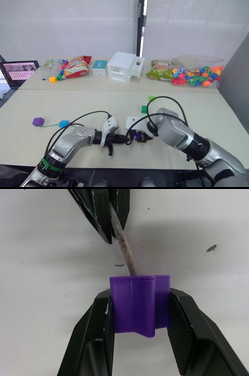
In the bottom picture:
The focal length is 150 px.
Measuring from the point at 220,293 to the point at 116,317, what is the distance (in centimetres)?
7.4

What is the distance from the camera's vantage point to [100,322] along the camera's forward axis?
0.064m

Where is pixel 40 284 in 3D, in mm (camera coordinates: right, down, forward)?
(-55, 2, 100)

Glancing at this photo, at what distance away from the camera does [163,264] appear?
9.8 centimetres

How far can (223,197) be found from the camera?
0.307ft

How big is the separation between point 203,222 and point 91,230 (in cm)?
7.1

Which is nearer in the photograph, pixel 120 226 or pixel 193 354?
pixel 193 354

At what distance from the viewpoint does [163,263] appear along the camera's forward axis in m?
0.098

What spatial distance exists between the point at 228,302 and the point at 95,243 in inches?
3.83

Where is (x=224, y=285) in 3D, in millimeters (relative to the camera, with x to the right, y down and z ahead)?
(67, 2, 101)

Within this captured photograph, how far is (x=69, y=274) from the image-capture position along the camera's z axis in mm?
100

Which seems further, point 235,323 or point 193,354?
point 235,323

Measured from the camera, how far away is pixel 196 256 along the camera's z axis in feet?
0.323

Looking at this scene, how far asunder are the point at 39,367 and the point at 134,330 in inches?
3.15

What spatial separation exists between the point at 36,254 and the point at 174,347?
0.327 ft

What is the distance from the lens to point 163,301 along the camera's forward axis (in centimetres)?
8.0

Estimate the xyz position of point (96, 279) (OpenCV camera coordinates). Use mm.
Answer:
(-19, -1, 100)

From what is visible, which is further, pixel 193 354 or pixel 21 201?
pixel 21 201

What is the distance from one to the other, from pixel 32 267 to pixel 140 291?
0.073 metres

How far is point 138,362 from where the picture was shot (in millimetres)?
64

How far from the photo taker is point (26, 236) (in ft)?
0.314
